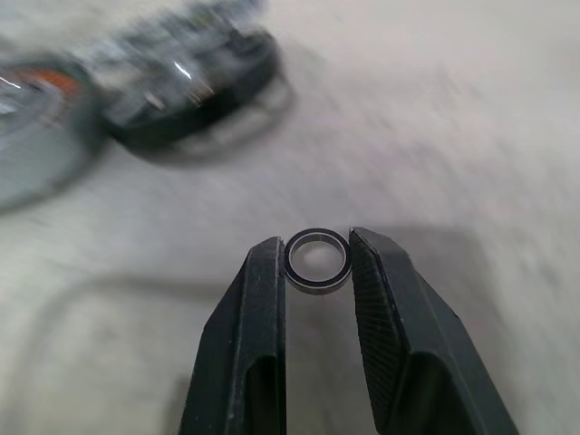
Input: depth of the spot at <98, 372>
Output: Approximately 107 millimetres.
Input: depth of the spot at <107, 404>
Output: Approximately 101 millimetres.
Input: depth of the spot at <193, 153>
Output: Approximately 165 millimetres.
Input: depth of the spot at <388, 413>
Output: Approximately 65 millimetres.
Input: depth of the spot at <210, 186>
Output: Approximately 151 millimetres.
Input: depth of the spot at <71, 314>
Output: Approximately 119 millimetres.
